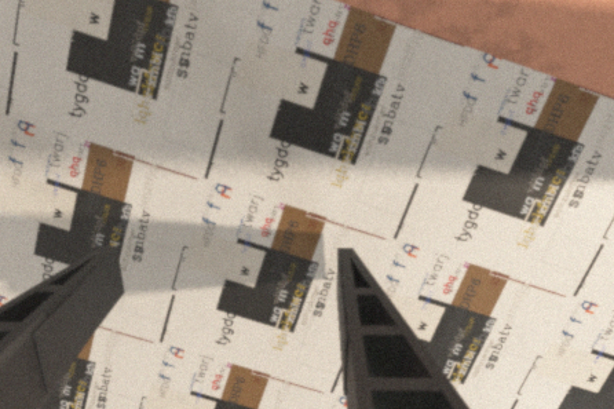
Input: Move the end effector until it points at the sheet of paper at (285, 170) — how far in each direction, sideways and vertical?
Output: right: 1.9 cm; up: 3.2 cm
Input: How far left or right of the fingertips is point (234, 198)?
Output: right: 0.1 cm
Input: left or right to line up w/ point (536, 222)?
Output: right
Input: How far forward is point (536, 222), measured from the fingertips along where the gripper points?
Output: approximately 0.9 cm
Input: Find the depth of point (234, 198).
Output: approximately 13.7 cm
Input: For the gripper to line up with point (536, 222), what vertical move in the tool frame is needed?
Output: up: 1.4 cm
